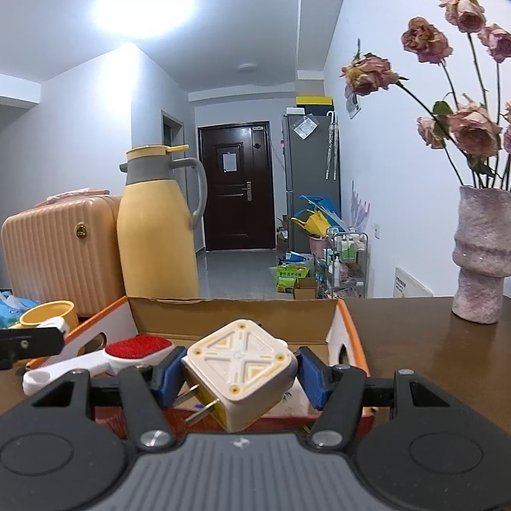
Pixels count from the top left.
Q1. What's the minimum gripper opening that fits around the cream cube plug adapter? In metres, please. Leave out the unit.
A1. 0.045

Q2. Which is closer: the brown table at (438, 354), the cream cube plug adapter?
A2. cream cube plug adapter

